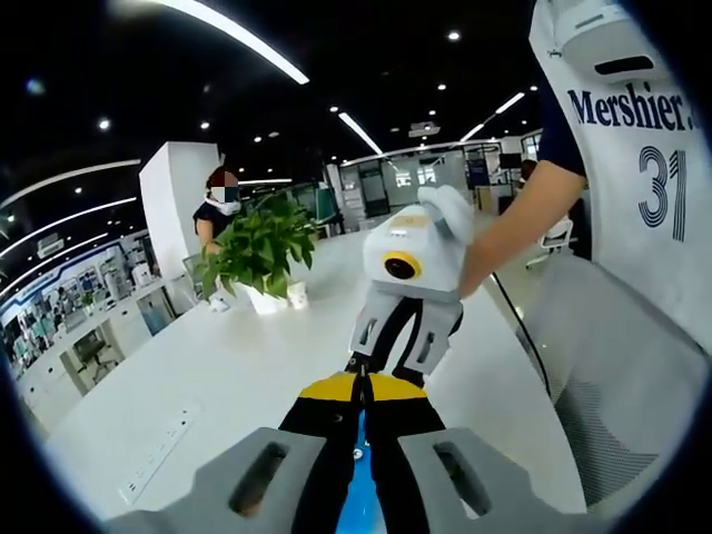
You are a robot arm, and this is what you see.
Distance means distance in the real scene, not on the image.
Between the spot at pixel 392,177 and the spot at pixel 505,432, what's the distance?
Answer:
5.557 metres
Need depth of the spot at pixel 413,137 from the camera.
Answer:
4.934 metres
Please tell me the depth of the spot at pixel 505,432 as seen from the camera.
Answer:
0.192 metres
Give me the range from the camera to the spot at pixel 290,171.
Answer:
1.527 metres
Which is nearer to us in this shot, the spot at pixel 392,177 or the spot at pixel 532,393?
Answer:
the spot at pixel 532,393
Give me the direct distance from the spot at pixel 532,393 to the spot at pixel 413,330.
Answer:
0.237 metres
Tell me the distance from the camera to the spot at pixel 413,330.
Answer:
0.179 metres
